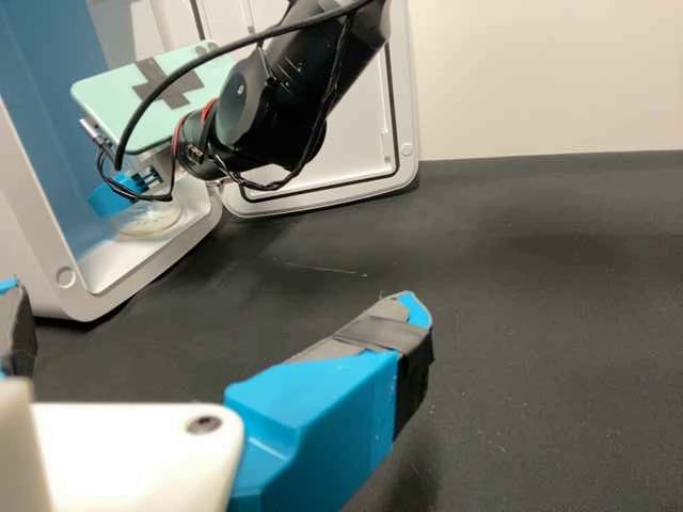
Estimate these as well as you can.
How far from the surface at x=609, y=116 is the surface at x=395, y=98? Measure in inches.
roughly 11.8 inches
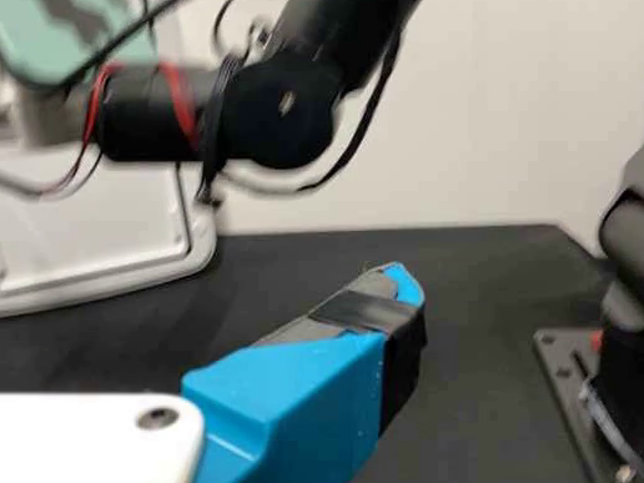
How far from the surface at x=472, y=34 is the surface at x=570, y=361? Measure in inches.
roughly 16.0 inches
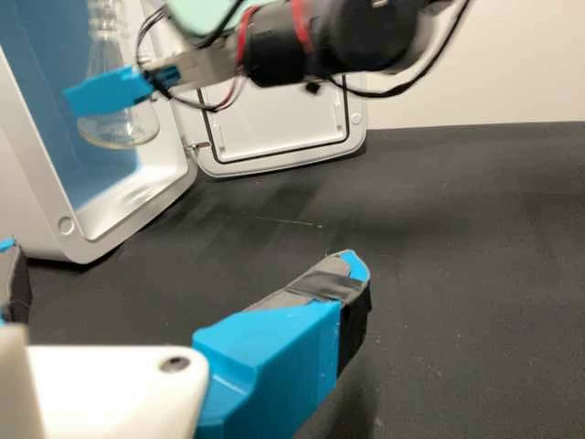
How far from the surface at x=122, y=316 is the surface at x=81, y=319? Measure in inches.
roughly 1.5 inches
